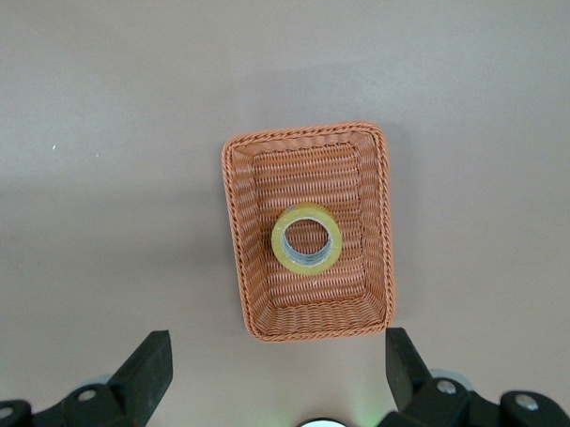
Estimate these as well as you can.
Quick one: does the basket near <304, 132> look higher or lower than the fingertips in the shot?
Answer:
higher
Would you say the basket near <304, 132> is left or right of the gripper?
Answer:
right
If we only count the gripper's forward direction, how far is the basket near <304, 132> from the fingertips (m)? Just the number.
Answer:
0.387
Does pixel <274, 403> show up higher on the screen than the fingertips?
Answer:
no
